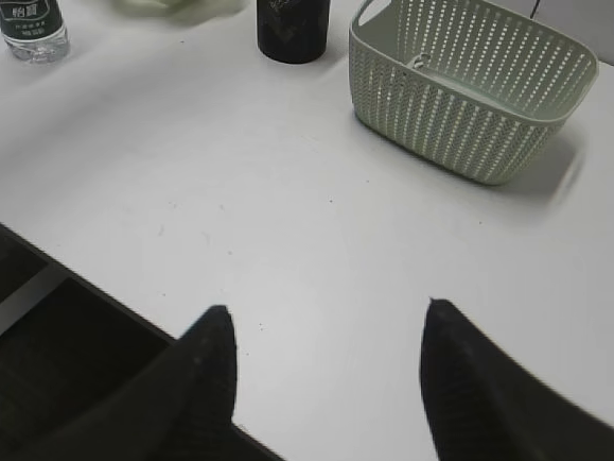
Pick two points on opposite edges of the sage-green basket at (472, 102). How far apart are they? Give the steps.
Actual size ≈ 19.6 cm
Opposite edges: (351, 23), (560, 128)
Size in the image = √((560 - 351)² + (128 - 23)²) = 234 px
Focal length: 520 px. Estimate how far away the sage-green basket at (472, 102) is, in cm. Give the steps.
Depth = focal length × actual size / size in the image = 520 × 19.6 / 234 = 43.6 cm
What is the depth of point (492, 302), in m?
0.393
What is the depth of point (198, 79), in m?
0.524
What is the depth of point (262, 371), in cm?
34.3
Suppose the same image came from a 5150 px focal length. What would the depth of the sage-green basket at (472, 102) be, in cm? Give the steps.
Depth = focal length × actual size / size in the image = 5150 × 19.6 / 234 = 431.4 cm
